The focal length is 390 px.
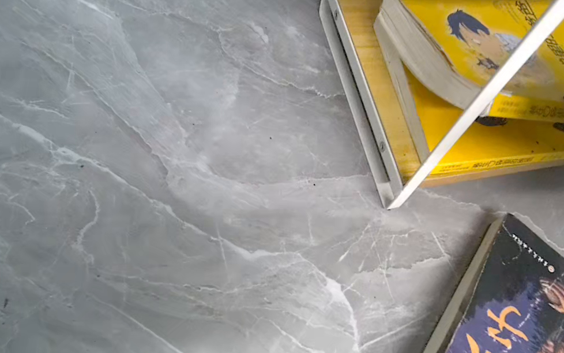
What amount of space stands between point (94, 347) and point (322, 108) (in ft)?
0.81

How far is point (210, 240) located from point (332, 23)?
23.3 cm

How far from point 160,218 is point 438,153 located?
0.20 metres

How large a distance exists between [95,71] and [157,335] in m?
0.20

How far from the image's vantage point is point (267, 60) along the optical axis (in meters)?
0.37

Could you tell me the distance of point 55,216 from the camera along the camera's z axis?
274 mm

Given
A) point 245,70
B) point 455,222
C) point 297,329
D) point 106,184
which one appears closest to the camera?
point 297,329

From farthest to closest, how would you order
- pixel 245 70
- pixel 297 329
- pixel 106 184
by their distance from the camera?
1. pixel 245 70
2. pixel 106 184
3. pixel 297 329

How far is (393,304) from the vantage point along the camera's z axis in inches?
10.90

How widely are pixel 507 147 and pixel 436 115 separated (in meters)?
0.07

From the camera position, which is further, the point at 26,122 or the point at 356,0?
the point at 356,0

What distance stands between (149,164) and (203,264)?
84 millimetres

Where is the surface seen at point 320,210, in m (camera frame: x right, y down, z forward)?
(0.031, 0.027, 0.306)

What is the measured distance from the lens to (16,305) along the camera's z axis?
24.2 cm

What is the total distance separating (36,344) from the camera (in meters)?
0.23

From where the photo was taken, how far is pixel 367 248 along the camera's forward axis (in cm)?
29.6

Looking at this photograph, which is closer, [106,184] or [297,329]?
[297,329]

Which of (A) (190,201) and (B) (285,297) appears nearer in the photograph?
(B) (285,297)

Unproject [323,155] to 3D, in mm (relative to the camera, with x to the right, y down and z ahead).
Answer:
(35, -14, 332)

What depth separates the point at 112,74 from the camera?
13.28 inches

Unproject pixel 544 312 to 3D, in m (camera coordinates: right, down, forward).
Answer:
(0.203, 0.098, 0.271)

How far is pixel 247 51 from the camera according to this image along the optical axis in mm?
373

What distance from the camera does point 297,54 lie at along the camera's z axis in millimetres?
382
